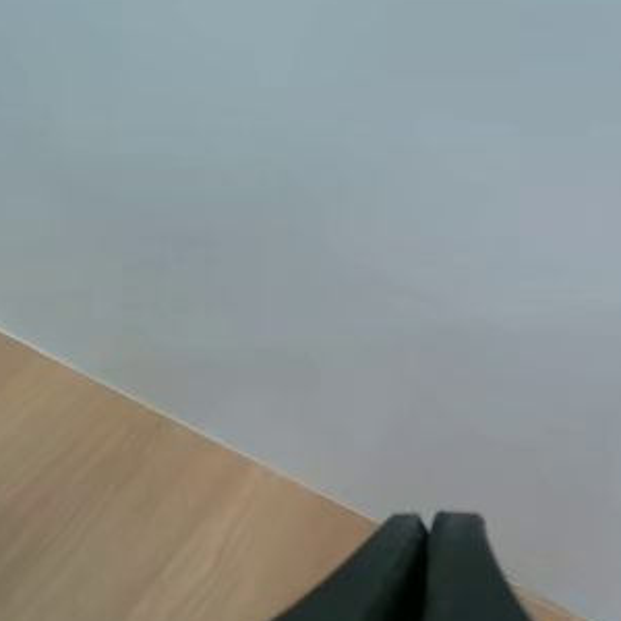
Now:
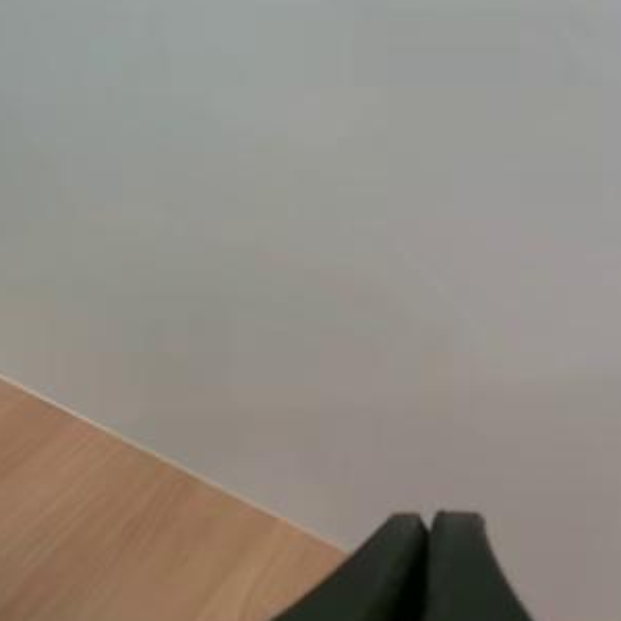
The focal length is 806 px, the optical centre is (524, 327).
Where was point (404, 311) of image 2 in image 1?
[379, 248]
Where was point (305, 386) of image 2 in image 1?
[277, 326]
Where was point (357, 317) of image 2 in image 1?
[328, 254]
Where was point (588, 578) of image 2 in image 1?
[575, 530]
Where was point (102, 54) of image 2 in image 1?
out of view
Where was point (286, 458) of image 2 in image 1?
[261, 400]
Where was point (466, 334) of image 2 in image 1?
[446, 274]
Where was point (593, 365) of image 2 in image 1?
[582, 310]
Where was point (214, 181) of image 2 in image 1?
[169, 102]
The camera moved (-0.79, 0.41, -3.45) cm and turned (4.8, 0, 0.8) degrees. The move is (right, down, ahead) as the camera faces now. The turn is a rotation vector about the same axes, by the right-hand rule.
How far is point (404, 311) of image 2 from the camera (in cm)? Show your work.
Match in image 1: (379, 248)
Lens distortion: small
Corrected for the turn = (379, 248) rotated by (-4.8, 0, -0.8) degrees = (379, 318)
Parallax in x = 379 - 404 = -25 px
Pixels from centre = 379 - 524 = -145 px
Depth = (focal length * move right - pixels from centre * move ahead) / parallax = (806 * (-0.79) - (-145) * (-3.45)) / (-25) = (-636.74 - 500.25) / (-25) = -1136.99 / (-25) = 45.5 cm
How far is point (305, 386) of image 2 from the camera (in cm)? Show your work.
Match in image 1: (277, 326)
Lens distortion: small
Corrected for the turn = (277, 326) rotated by (-4.8, 0, -0.8) degrees = (277, 397)
Parallax in x = 277 - 305 = -28 px
Pixels from centre = 277 - 524 = -247 px
Depth = (focal length * move right - pixels from centre * move ahead) / parallax = (806 * (-0.79) - (-247) * (-3.45)) / (-28) = (-636.74 - 852.15) / (-28) = -1488.89 / (-28) = 53.2 cm
